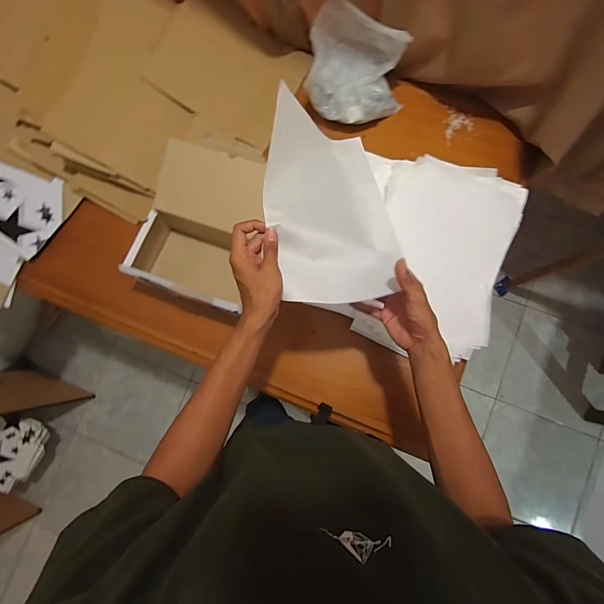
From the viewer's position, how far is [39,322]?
1645 mm

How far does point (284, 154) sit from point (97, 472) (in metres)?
1.688

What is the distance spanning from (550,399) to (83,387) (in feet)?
6.490

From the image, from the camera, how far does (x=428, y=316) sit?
1.525 ft

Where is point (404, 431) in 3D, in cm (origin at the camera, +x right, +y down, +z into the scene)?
(22.9, 28.9, 78.5)

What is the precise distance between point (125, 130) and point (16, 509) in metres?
1.643

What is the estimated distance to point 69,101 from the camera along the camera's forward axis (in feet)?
2.441

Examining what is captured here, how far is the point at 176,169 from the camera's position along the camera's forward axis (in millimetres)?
717

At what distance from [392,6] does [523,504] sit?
5.670 ft

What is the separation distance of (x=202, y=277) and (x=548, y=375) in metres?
1.421

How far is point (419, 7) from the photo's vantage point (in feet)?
2.101

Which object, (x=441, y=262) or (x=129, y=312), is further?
(x=129, y=312)

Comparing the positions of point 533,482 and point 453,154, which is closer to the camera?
point 453,154

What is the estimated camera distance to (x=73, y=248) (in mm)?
854

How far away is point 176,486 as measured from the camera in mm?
403

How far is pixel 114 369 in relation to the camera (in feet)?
5.326

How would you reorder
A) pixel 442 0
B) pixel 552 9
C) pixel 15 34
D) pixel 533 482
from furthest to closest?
pixel 533 482, pixel 15 34, pixel 442 0, pixel 552 9

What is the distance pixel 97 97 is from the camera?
75.8cm

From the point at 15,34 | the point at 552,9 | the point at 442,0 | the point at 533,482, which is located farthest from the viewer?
the point at 533,482

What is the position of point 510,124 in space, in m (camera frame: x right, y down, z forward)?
(0.454, -0.386, 0.767)

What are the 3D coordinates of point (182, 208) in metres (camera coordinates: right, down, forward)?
(-0.243, -0.190, 0.716)

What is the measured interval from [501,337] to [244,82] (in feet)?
4.302

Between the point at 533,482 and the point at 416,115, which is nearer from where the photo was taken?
the point at 416,115
